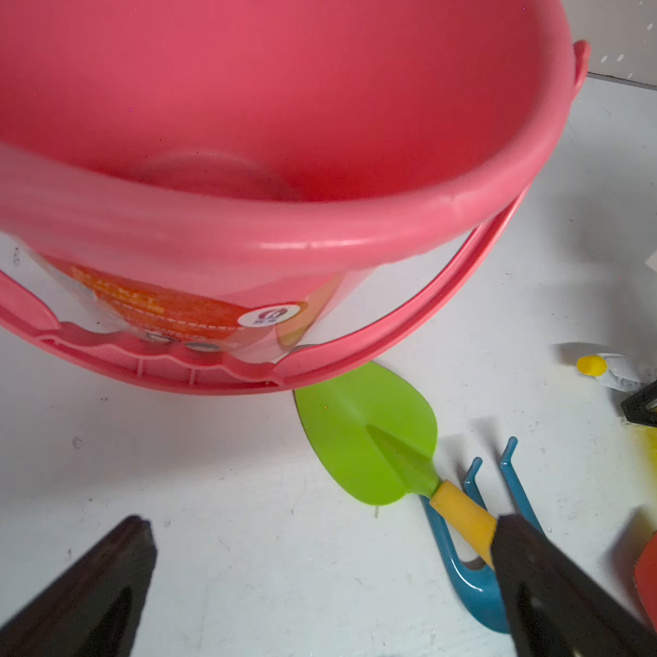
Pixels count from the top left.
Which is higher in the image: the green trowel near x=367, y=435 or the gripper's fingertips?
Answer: the green trowel near x=367, y=435
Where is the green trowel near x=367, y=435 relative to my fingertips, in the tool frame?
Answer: right by 1.1 inches; down by 3.0 inches; forward by 4.5 inches
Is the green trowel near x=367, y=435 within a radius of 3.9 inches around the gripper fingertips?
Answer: no
